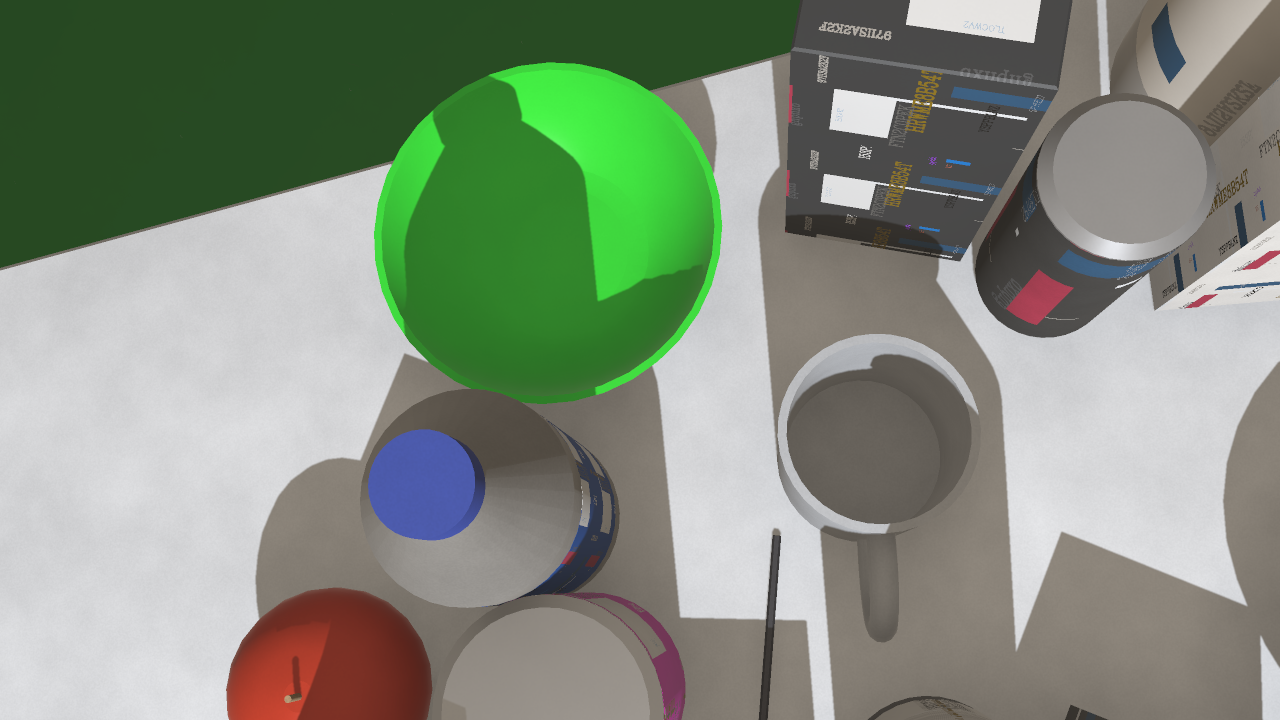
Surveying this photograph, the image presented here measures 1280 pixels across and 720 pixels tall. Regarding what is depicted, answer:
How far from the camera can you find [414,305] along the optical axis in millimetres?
518

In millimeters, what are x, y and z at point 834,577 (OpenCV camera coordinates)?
(76, 85, 514)

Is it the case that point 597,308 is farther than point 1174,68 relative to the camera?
Yes

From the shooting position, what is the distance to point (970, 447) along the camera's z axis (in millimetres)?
431

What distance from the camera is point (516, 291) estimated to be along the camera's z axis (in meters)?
0.542

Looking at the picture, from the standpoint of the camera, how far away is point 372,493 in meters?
0.359

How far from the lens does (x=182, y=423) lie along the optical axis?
0.552m

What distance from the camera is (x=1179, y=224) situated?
1.280 ft

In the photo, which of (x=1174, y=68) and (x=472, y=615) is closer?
(x=1174, y=68)

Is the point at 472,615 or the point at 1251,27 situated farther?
the point at 472,615

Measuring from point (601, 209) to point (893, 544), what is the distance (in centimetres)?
19.2

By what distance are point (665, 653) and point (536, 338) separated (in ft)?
0.475

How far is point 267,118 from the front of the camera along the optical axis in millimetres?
1455

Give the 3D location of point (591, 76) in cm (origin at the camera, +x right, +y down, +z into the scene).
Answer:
(-1.9, -11.2, 51.6)

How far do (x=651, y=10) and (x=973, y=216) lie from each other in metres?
1.024

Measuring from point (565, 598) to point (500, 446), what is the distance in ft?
0.198

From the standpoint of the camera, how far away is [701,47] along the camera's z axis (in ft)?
4.650
